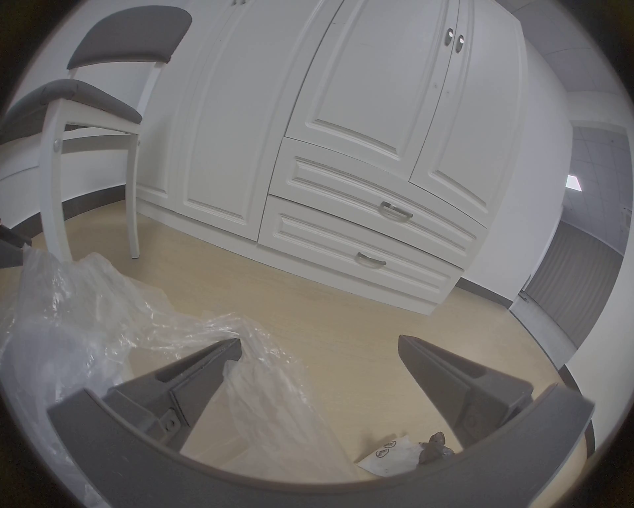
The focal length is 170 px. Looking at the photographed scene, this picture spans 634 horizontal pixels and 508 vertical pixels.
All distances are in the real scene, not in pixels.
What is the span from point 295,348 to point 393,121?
26.28 inches

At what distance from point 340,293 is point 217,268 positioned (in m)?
0.451

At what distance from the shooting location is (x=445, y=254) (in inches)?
20.84

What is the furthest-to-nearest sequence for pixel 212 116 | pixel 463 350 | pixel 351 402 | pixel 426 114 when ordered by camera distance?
pixel 463 350, pixel 212 116, pixel 426 114, pixel 351 402

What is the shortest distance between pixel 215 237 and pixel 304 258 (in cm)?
36.7

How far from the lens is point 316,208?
518mm

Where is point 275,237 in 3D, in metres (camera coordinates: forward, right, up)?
(0.580, -0.141, 0.059)

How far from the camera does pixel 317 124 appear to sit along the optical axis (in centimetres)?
41.8

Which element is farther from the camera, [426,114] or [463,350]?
[463,350]

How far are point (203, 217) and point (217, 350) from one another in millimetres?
666

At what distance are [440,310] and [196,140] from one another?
1.310m

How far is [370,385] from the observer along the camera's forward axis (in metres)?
0.334

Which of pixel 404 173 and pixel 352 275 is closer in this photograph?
pixel 404 173

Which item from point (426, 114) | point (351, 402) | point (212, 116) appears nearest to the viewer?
point (351, 402)

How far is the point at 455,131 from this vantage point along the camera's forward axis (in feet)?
1.213

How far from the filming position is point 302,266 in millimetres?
627

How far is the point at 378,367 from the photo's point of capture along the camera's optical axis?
1.264 feet

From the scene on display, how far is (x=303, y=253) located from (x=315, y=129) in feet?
1.299

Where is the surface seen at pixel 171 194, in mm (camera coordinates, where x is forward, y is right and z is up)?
(545, -595, 245)

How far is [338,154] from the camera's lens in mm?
445

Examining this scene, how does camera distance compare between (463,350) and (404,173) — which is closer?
(404,173)

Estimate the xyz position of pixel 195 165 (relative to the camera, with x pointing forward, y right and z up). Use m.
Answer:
(0.494, -0.438, 0.321)

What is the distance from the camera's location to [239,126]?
0.434 meters
